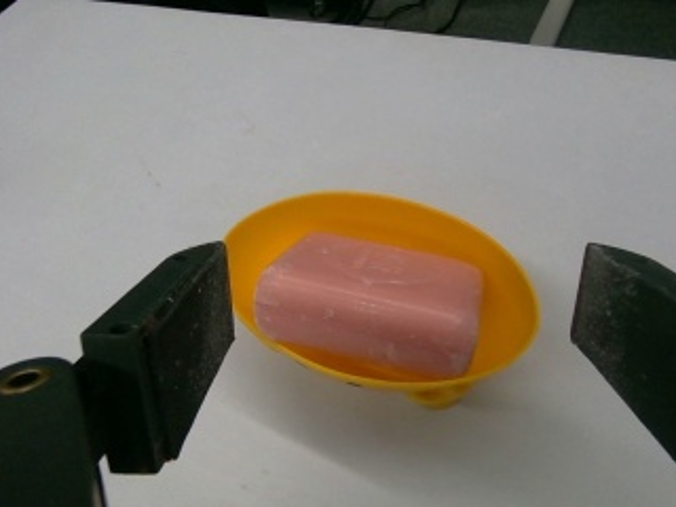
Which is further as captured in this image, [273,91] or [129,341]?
[273,91]

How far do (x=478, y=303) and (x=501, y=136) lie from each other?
0.504 feet

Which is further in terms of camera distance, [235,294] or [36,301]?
[36,301]

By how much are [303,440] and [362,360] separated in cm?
6.9

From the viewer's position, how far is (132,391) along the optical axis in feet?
0.22

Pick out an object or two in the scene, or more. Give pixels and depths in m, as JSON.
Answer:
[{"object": "orange dish", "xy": [503, 286], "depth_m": 0.168}]

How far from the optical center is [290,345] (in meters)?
0.17

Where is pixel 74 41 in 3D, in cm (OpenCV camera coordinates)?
(-24.1, -19.5, 43.4)

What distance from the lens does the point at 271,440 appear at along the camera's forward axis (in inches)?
8.07

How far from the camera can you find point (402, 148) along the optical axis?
281 millimetres

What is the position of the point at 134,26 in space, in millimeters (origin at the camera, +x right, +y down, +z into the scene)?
(-185, -207, 428)

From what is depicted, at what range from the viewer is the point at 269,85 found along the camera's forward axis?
342mm

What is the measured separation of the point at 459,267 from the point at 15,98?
0.41 meters

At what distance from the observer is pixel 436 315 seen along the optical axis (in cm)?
14.4

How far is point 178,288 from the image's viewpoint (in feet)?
0.26

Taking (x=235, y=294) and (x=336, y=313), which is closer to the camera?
(x=336, y=313)

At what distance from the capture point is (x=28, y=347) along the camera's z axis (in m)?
0.26

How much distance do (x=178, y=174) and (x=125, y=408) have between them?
0.27m
